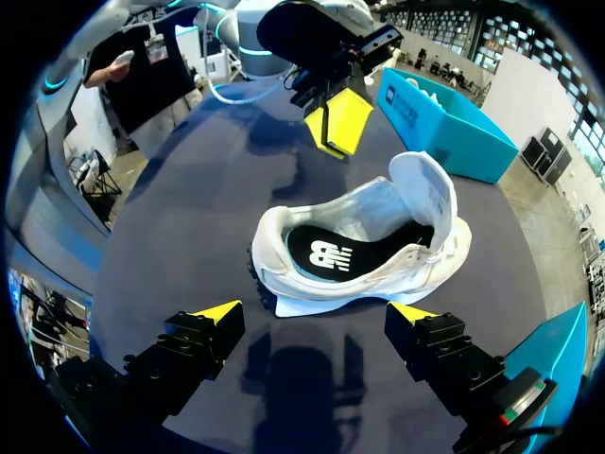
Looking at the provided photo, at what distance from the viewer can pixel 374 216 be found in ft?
0.628

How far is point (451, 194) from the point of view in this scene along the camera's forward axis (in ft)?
0.340

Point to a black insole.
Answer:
[326,253]

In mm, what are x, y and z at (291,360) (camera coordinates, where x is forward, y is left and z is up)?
(185, 26, -141)

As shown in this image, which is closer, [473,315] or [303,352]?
[303,352]

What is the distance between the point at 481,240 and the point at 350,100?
0.358m

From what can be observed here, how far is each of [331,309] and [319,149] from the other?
0.295m

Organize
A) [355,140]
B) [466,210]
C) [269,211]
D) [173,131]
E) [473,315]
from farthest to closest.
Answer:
[173,131] → [466,210] → [473,315] → [269,211] → [355,140]

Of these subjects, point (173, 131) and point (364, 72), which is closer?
point (364, 72)

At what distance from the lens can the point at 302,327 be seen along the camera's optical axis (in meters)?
0.205

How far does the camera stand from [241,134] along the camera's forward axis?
0.394m

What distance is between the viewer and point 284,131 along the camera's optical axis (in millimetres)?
401

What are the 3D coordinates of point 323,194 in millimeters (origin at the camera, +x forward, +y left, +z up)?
(308, -13, 60)

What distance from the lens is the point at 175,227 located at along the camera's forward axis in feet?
0.855

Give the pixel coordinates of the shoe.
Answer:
(378, 260)

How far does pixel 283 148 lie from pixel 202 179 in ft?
0.545

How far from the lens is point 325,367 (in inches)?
7.18

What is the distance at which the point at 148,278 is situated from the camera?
213 mm

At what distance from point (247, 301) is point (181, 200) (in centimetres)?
21.8
